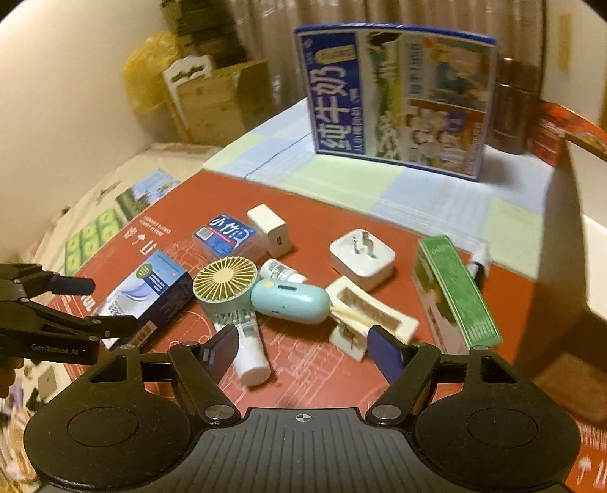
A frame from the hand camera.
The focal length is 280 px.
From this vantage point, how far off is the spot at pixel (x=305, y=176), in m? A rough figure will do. 0.43 m from the camera.
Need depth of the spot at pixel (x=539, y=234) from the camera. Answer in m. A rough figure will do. About 0.28 m.
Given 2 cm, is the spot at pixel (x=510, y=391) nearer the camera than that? No.
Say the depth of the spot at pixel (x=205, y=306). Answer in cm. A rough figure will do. Close to 24 cm.
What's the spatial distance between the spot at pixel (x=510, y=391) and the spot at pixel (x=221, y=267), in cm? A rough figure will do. I'd say 25 cm.
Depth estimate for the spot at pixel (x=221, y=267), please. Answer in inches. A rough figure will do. About 10 in from the camera.
